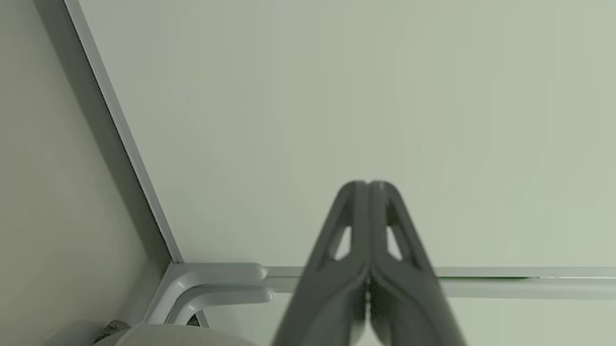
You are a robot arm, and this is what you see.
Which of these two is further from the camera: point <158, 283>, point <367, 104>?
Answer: point <158, 283>
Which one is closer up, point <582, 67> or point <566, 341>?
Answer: point <582, 67>
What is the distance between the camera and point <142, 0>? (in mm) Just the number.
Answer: 649
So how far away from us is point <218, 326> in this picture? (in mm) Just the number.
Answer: 1009
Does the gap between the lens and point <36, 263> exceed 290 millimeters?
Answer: Yes.
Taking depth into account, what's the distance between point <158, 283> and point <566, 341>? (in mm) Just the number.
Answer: 823
